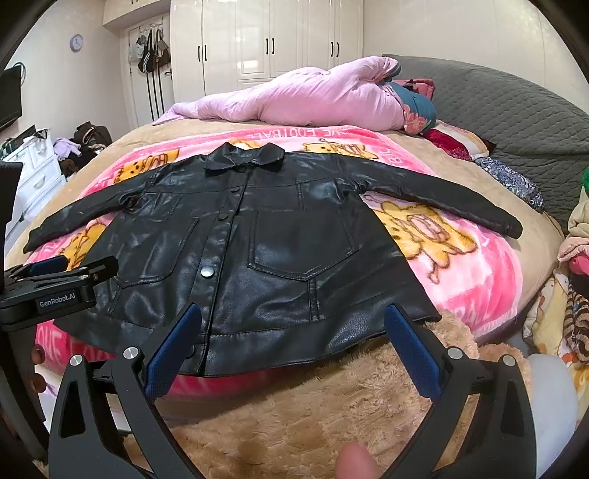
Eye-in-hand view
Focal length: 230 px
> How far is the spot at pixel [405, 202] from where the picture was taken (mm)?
404 mm.
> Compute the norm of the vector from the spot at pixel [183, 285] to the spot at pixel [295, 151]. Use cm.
They're about 50.4 cm apart.
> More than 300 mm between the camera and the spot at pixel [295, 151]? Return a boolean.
true
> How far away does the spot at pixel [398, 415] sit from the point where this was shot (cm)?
Around 10.5 cm.
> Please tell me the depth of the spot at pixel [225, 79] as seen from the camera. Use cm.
It's roughly 206.6 cm from the lens.
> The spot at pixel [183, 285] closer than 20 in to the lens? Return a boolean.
true
